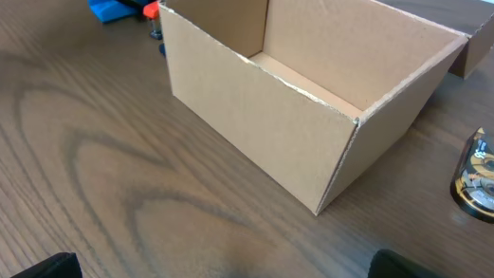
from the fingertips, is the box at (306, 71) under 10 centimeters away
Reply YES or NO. NO
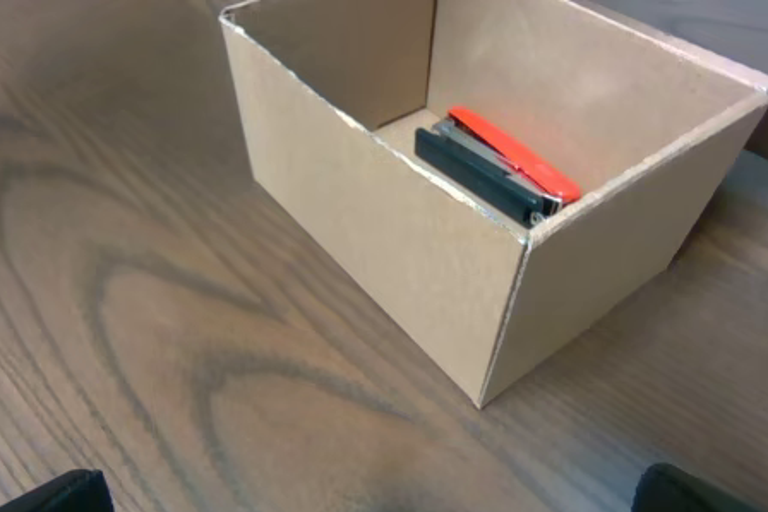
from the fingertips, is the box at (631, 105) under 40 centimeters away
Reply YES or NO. YES
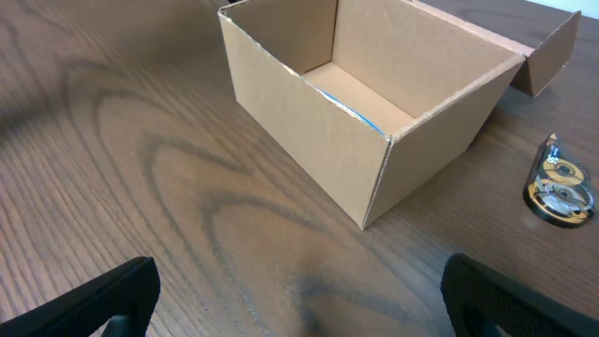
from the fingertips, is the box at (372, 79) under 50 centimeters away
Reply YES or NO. YES
